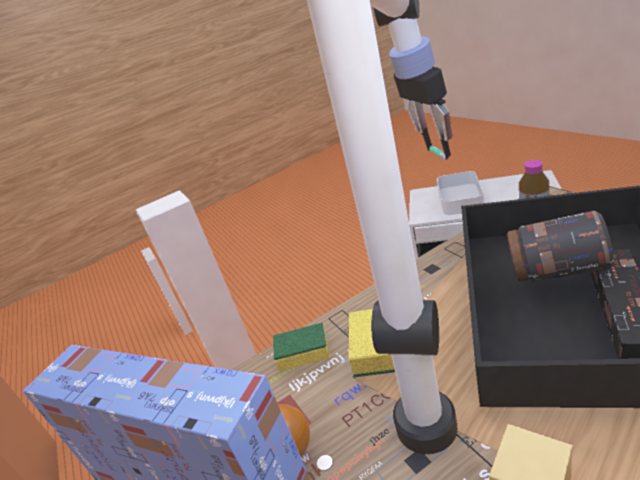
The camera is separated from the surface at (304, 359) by 29.4 inches.
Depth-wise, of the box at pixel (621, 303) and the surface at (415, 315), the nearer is the surface at (415, 315).
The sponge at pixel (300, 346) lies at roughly 29.4 inches from the camera.
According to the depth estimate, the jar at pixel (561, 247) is 26.9 inches from the camera.
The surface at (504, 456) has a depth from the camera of 19.3 inches.
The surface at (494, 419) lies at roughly 23.3 inches from the camera.
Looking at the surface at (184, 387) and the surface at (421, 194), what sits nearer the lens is the surface at (184, 387).
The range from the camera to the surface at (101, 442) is 15.5 inches.
